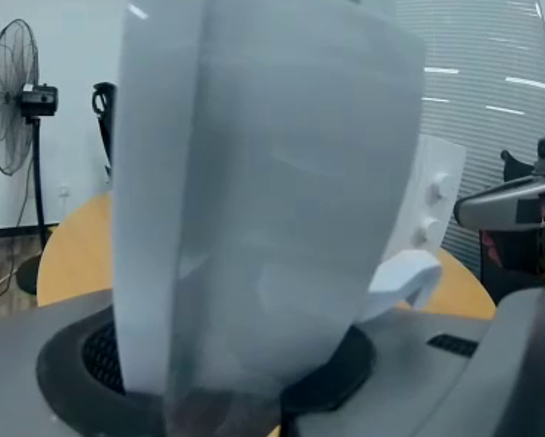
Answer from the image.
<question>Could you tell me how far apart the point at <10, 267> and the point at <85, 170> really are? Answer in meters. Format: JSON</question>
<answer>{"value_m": 0.885}</answer>
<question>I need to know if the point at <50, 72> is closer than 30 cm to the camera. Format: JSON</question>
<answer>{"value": false}</answer>
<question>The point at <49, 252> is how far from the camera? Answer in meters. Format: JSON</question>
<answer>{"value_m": 0.228}</answer>
